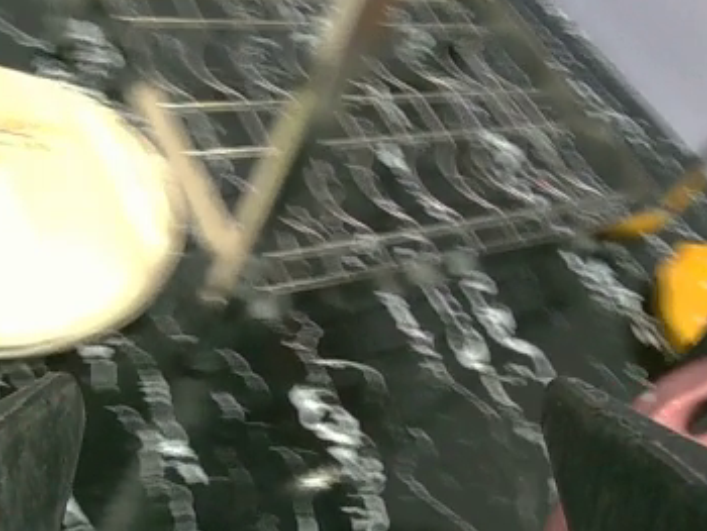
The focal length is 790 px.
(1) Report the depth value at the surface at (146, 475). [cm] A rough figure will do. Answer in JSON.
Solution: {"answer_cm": 39}
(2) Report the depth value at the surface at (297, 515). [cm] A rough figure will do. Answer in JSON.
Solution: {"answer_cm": 42}
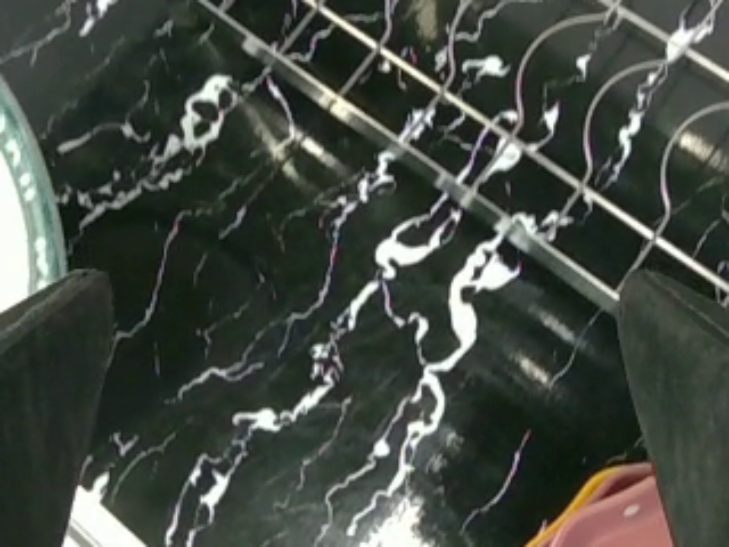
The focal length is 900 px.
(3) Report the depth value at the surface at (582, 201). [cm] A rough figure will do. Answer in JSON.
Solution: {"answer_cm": 44}
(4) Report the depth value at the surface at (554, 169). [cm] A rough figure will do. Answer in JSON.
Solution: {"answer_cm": 44}
